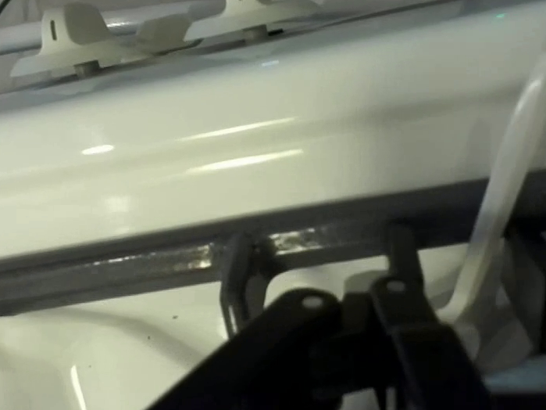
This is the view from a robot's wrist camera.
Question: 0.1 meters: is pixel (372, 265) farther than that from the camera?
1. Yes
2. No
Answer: 1. Yes

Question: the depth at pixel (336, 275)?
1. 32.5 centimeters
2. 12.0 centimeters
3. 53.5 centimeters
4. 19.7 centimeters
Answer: 4. 19.7 centimeters

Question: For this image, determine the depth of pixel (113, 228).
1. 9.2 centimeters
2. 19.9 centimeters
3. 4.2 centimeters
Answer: 2. 19.9 centimeters

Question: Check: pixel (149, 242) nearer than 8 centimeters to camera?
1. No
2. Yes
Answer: 1. No

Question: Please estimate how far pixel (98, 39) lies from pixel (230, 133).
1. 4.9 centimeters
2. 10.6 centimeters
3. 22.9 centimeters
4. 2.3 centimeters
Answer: 2. 10.6 centimeters

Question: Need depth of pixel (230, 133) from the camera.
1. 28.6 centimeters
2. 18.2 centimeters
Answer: 2. 18.2 centimeters

